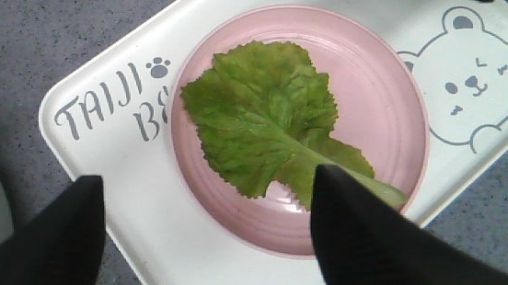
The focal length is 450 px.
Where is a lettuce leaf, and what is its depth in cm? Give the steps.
Location: (262, 108)
Opposite edges: (227, 181), (337, 111)
Size in the image = √((337 − 227)² + (181 − 111)²) = 130 px
True size ≈ 10.5 cm
Distance from the camera = focal length × true size / size in the image = 450 × 10.5 / 130 = 36.3 cm
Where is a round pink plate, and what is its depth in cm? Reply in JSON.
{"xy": [383, 119], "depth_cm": 37.6}
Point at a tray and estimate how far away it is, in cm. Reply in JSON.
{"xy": [102, 119], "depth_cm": 37.8}
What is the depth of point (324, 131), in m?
0.359
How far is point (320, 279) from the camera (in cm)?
33.7
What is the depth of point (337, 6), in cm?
41.0
